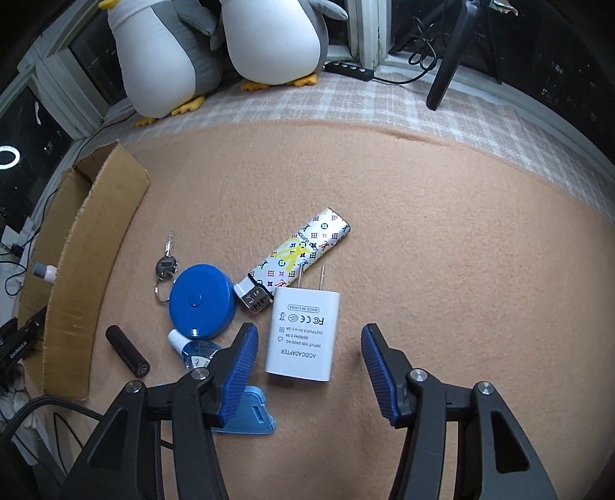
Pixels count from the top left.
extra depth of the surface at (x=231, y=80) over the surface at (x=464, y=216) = 127 mm.
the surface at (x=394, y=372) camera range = 79 mm.
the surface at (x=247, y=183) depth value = 183 mm.
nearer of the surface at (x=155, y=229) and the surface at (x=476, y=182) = The surface at (x=476, y=182).
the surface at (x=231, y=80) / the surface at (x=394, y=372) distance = 420 mm.
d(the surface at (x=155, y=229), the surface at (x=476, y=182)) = 287 mm.
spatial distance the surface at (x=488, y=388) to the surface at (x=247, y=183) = 205 mm.
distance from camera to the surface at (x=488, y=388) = 61 mm.
